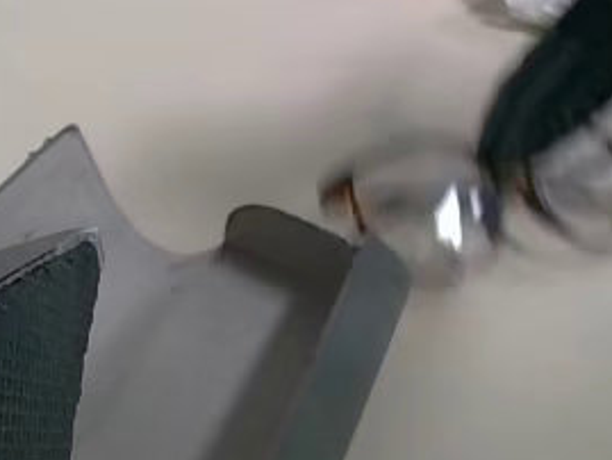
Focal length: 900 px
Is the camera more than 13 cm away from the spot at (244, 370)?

yes

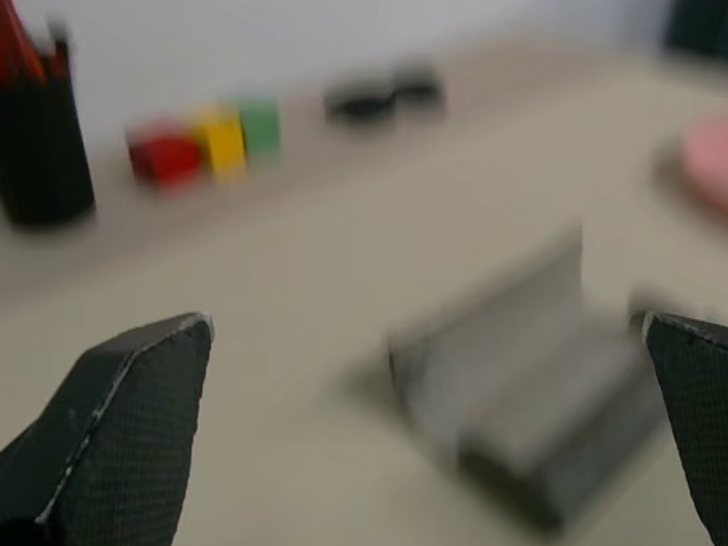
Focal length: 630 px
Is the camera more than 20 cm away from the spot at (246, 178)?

yes

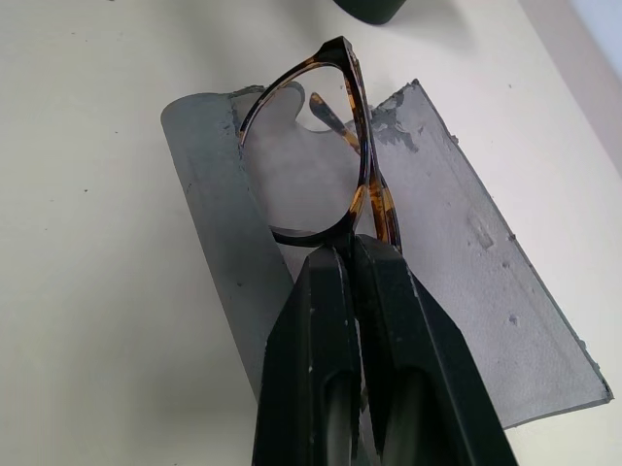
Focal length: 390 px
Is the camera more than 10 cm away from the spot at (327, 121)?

yes

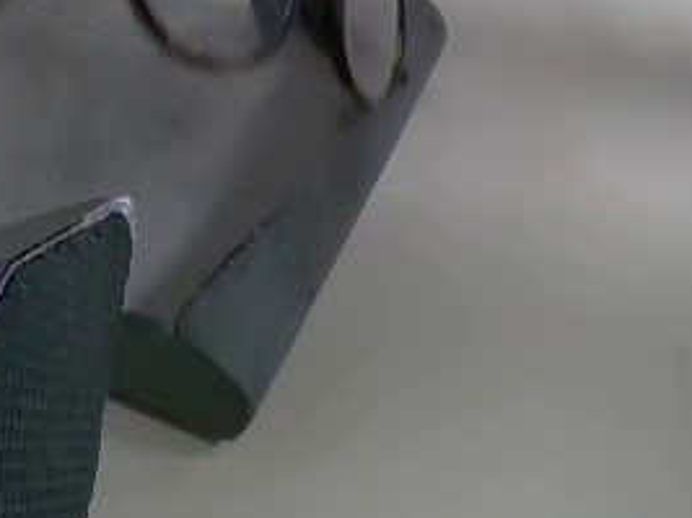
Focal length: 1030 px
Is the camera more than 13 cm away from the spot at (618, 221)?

yes

